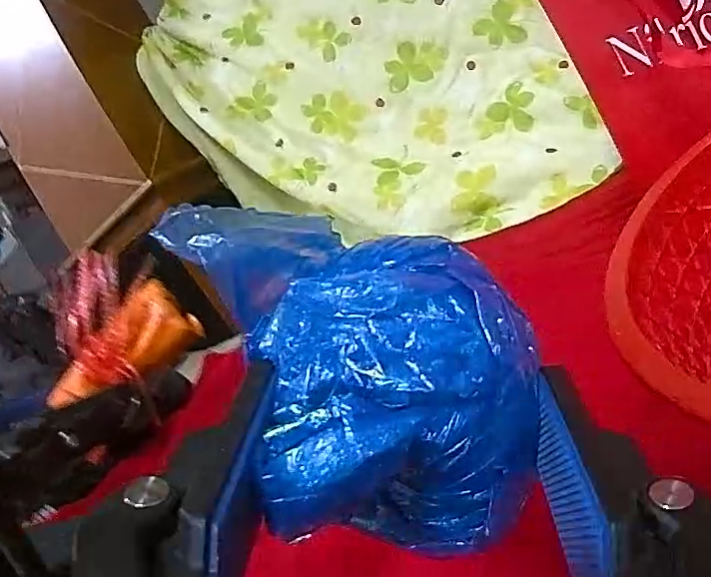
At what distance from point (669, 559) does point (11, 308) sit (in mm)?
1443

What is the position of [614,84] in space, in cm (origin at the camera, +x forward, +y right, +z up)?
(43.5, 20.4, 15.8)

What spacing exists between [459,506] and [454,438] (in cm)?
1.8

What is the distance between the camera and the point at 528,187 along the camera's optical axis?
3.222 ft

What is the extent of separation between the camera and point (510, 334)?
4.71 inches

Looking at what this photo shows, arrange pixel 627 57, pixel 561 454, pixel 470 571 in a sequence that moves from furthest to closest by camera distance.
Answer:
pixel 627 57
pixel 470 571
pixel 561 454

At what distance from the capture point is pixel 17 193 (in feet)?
13.861

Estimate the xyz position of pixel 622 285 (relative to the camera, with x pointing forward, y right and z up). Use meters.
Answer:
(0.227, 0.105, 0.000)

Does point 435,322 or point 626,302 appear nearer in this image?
point 435,322

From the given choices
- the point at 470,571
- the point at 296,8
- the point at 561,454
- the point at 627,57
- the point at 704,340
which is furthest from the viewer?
the point at 296,8

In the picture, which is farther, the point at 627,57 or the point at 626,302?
the point at 627,57

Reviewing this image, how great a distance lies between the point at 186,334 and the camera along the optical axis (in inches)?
8.81

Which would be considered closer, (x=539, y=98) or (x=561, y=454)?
(x=561, y=454)

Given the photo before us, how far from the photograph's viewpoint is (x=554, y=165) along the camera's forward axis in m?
0.963

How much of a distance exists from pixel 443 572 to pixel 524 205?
0.740 meters

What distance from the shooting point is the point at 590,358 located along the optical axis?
449 millimetres

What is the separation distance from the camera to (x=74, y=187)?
136.8 cm

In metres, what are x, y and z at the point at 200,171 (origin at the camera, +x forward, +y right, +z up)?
(1.399, -0.368, 0.269)

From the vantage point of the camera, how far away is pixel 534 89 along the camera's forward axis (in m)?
1.010

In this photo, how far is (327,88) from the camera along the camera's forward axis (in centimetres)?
121.0

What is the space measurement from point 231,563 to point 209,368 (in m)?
1.052

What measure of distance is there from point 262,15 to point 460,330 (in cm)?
128.7

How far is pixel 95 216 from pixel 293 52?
24.06 inches
